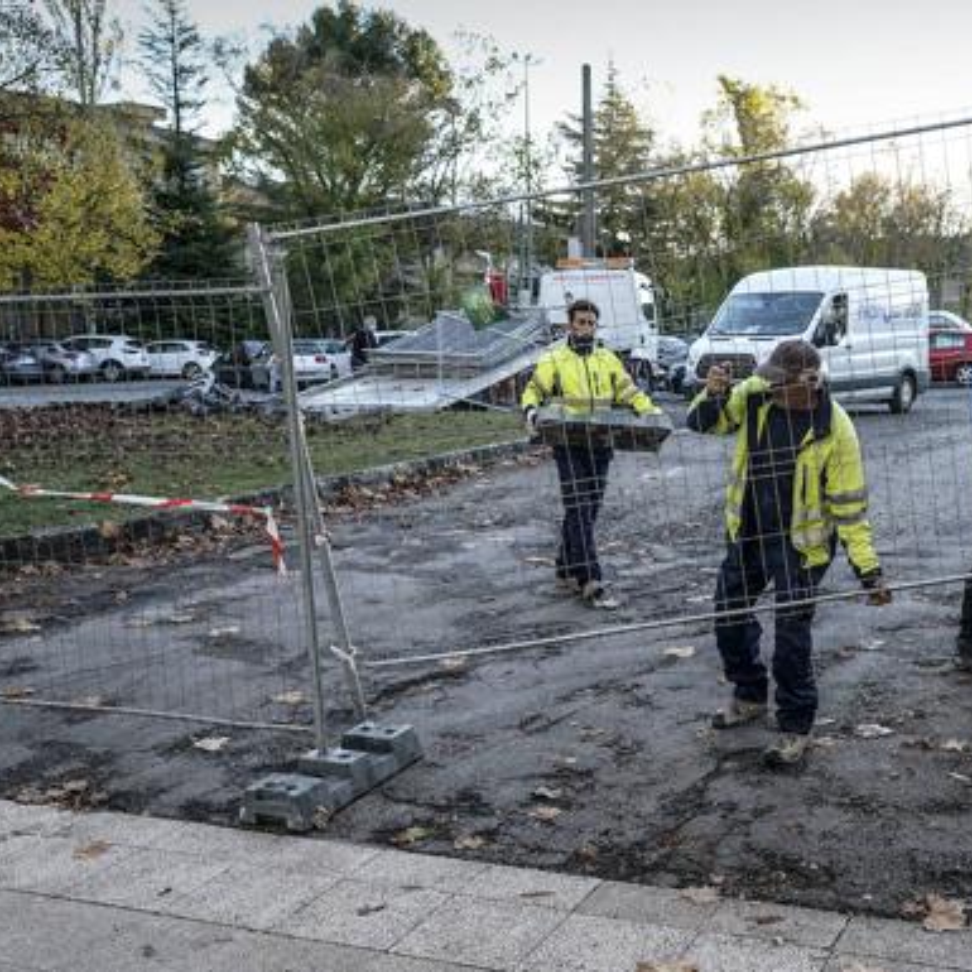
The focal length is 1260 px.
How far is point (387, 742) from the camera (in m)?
5.238
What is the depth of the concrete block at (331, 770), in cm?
498.0
